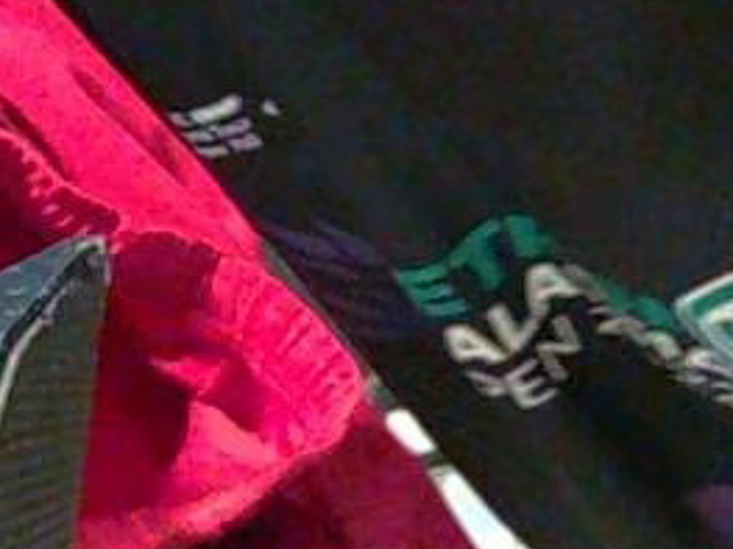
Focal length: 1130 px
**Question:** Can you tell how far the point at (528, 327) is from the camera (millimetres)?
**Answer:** I'd estimate 339 mm.

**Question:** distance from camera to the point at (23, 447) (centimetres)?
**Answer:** It's roughly 8.5 cm from the lens.

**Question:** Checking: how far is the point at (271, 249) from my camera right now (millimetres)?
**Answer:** 342 mm or so.

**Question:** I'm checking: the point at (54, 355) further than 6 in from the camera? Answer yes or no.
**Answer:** no

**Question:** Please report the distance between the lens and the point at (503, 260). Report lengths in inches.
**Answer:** 12.6 in, roughly.

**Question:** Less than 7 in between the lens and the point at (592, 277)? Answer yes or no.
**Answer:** no

